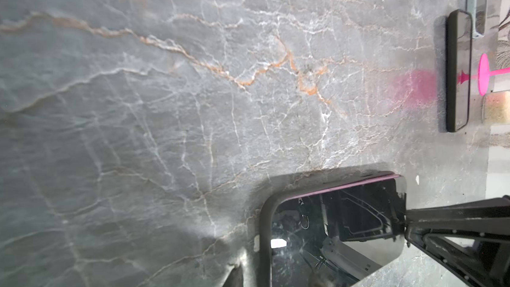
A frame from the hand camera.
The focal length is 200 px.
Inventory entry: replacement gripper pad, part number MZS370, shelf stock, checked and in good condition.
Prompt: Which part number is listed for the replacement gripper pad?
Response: MZS370

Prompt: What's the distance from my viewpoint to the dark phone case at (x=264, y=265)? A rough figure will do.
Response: 11 centimetres.

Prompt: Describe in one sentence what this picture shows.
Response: A black gripper reaches in over a grey, marble-patterned surface with a dark, shiny, rounded rectangular object near the bottom and another dark, slim object near the upper right.

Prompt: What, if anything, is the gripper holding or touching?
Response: It appears to be touching the edge of a dark, glossy, rounded rectangular object.

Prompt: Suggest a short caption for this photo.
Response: Gripper at work on a marbled surface

